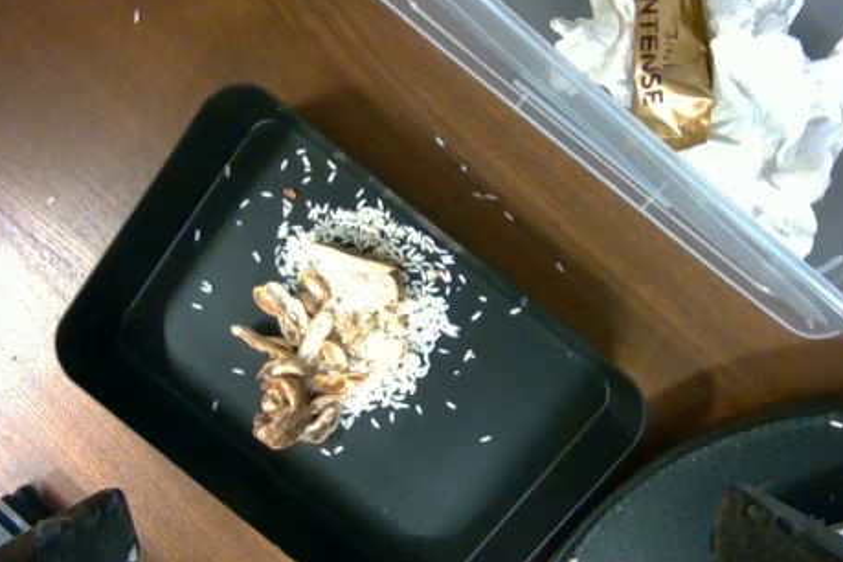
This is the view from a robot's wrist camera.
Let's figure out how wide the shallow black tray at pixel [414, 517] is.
19.2 cm

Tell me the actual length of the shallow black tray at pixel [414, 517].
28.2 cm

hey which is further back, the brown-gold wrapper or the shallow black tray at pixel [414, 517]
the shallow black tray

